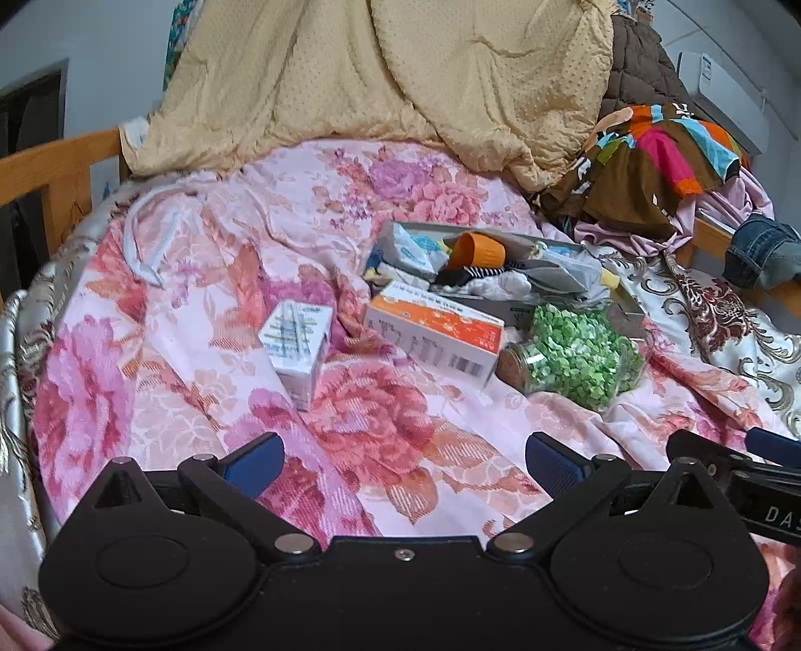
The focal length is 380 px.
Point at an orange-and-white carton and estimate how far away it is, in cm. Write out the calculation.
Position in the image: (451, 337)
Endpoints: (368, 305), (497, 355)
Apparent size = √((497 - 368)² + (355 - 305)²) = 138 px
Actual size ≈ 12.2 cm
Depth = focal length × actual size / apparent size = 380 × 12.2 / 138 = 33.6 cm
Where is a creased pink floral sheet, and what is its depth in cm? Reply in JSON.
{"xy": [165, 374], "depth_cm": 17.4}
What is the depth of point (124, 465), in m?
0.07
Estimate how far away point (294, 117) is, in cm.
67.8
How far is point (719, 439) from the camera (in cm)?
29.5
